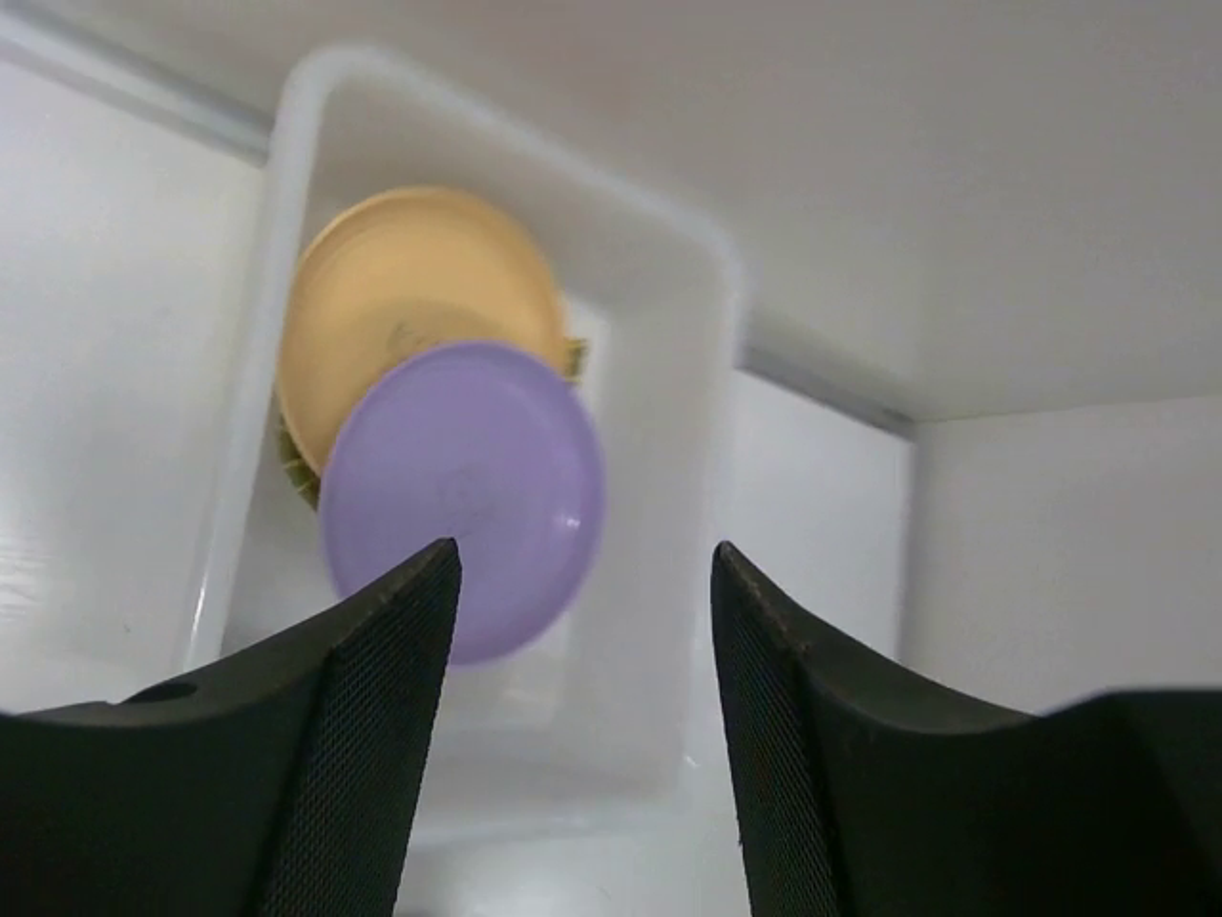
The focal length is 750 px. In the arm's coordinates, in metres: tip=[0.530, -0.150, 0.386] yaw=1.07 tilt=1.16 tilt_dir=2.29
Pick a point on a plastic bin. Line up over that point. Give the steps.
Plastic bin: at (554, 736)
Going straight down, the gripper lands at: (218, 565)
Offset right in the image ~ 0.235 m
Offset up in the image ~ -0.120 m
Image right, in the arm's axes = (cos(yaw), sin(yaw)) = (cos(1.07), sin(1.07)) = (0.480, 0.877)
Image up, in the arm's axes = (-sin(yaw), cos(yaw)) = (-0.877, 0.480)
Move = offset right * image right + offset up * image up = 0.235 * (0.480, 0.877) + (-0.120) * (-0.877, 0.480) = (0.218, 0.148) m
Target = tip + move = (0.530, -0.150) + (0.218, 0.148) = (0.748, -0.002) m
Distance to move = sqrt(0.218**2 + 0.148**2) = 0.263 m
Lined up already (within 0.02 m)? 0.263 >= 0.02, so no
